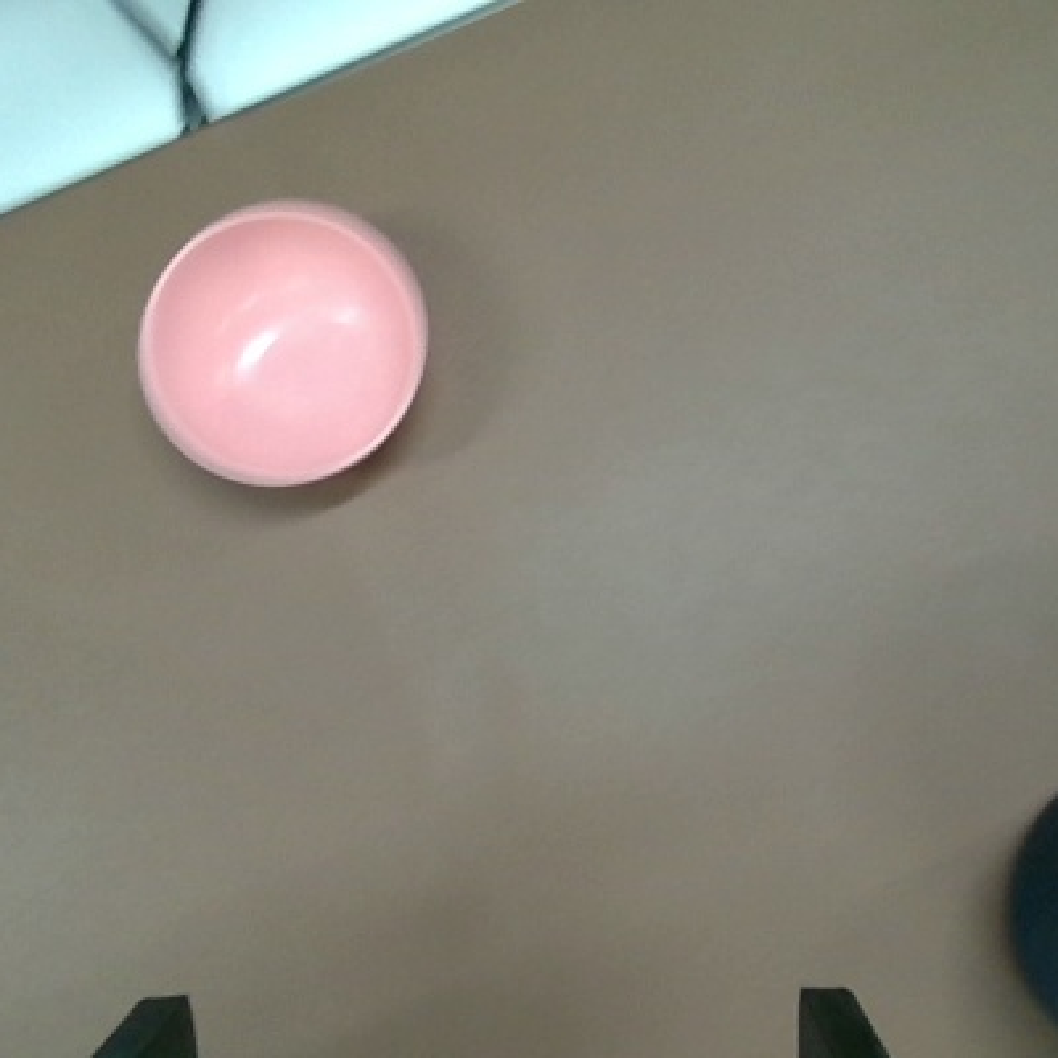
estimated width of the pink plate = 15 centimetres
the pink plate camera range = 54 centimetres
